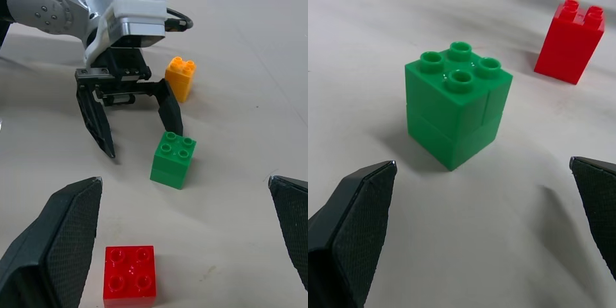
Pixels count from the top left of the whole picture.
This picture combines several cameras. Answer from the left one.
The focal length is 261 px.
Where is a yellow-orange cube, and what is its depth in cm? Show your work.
Position in the image: (180, 76)
Edges: (165, 74), (192, 83)
Span in pixels = √((192 − 165)² + (83 − 74)²) = 28 px
Actual span ≈ 3.2 cm
Depth = focal length × actual span ÷ span in pixels = 261 × 3.2 ÷ 28 = 29.8 cm
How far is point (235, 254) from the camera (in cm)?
19.7
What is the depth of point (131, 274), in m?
0.15
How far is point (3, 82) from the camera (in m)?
0.29
